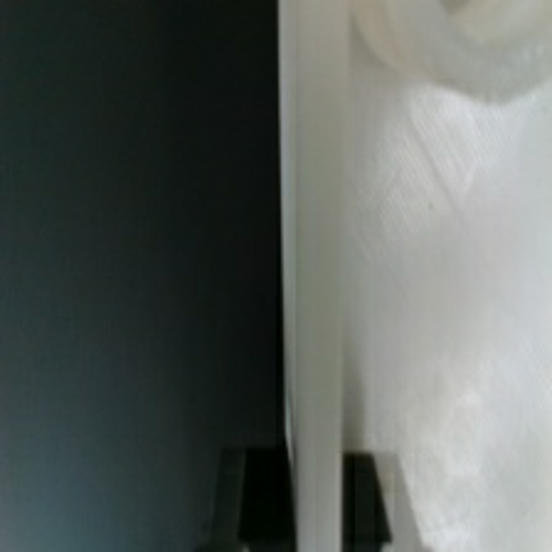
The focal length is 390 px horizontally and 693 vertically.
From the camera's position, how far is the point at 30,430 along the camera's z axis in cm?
10.2

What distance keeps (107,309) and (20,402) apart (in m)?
0.028

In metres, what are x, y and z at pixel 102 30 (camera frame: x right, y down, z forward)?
(-0.039, -0.030, 0.085)

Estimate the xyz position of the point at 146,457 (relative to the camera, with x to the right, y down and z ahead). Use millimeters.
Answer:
(-36, 28, 104)

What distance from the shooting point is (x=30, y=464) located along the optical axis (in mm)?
103

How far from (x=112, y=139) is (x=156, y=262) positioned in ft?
0.061

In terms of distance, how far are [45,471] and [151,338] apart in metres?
0.037

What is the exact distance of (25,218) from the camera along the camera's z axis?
92 millimetres

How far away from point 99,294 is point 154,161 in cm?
2.4

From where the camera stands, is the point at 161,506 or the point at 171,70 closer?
the point at 171,70

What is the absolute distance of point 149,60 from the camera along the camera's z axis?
86 mm

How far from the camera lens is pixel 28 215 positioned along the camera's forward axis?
92 mm

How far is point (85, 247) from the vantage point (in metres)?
0.094

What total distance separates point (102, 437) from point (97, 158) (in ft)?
0.136

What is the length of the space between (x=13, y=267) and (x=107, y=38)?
39 millimetres

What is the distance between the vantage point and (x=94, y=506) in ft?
0.350

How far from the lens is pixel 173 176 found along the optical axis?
91 mm

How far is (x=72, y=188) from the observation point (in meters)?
0.091

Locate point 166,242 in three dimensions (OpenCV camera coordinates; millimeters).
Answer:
(-27, -4, 94)
